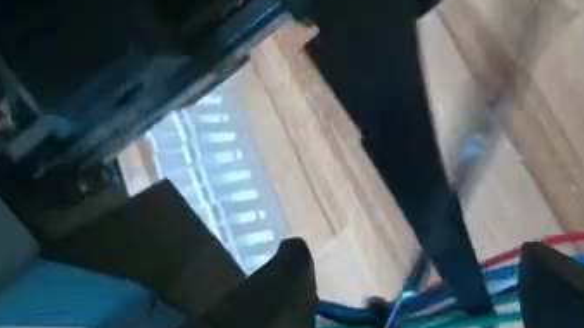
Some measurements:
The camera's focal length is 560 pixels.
Operator: Give the depth of the surface at 140,220 relative to the camera. [millimeters] Answer in a sentence.
Robot: In camera coordinates, the surface at 140,220 has a depth of 132 mm.
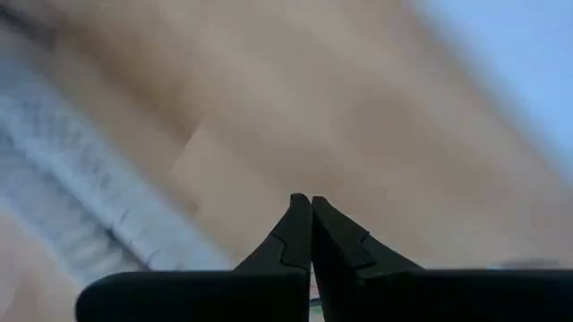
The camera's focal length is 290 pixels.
Operator: Give the depth of the surface at 551,258 relative to the camera. [millimeters] Answer in a sentence.
Robot: In camera coordinates, the surface at 551,258 has a depth of 145 mm.
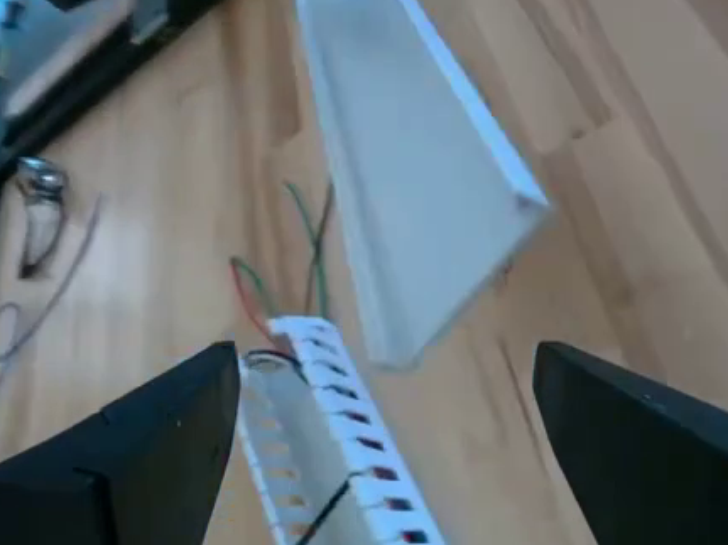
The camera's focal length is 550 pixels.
Operator: Give the depth of the surface at 294,73 relative to the camera. [millimeters] Answer in a sentence.
Robot: In camera coordinates, the surface at 294,73 has a depth of 413 mm.
